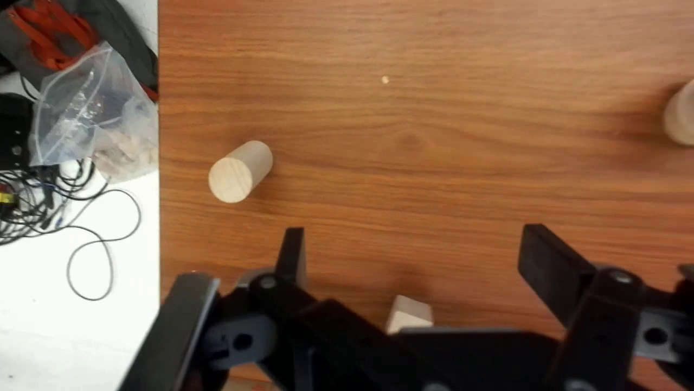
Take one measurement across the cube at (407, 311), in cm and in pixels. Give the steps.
True span ≈ 3.5 cm
Edges: (389, 315), (431, 308)
Span in pixels = √((431 - 389)² + (315 - 308)²) = 43 px
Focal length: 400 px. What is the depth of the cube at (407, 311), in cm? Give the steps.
Depth = focal length × true span / span in pixels = 400 × 3.5 / 43 = 32.6 cm
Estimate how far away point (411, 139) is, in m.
0.31
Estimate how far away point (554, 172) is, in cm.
29.8
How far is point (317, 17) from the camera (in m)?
0.31
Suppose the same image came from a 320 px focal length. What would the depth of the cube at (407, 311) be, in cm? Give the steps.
Depth = focal length × true span / span in pixels = 320 × 3.5 / 43 = 26.0 cm
